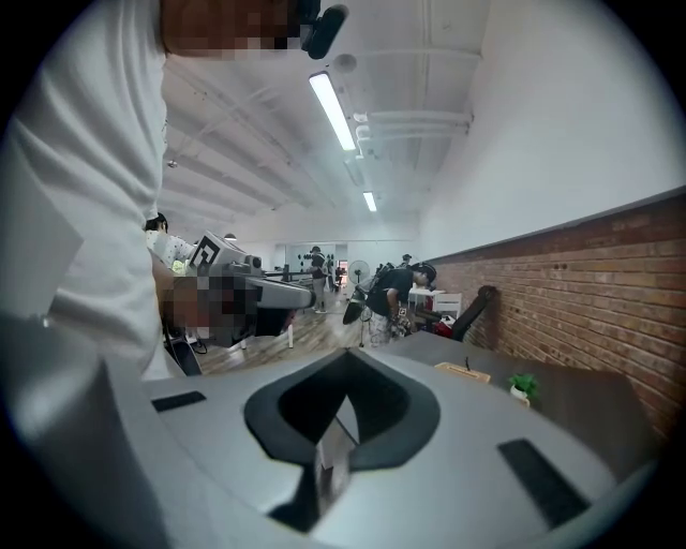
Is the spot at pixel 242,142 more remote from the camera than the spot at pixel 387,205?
no
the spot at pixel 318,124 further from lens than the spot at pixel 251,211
no
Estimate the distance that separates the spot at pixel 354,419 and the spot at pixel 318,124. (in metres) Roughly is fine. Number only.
3.4
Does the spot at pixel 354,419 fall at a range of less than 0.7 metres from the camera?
yes
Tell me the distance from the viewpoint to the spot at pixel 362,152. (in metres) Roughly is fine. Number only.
2.0
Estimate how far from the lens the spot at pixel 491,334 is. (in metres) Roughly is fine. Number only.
1.3
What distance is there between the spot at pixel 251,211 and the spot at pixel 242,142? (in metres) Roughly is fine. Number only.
4.0
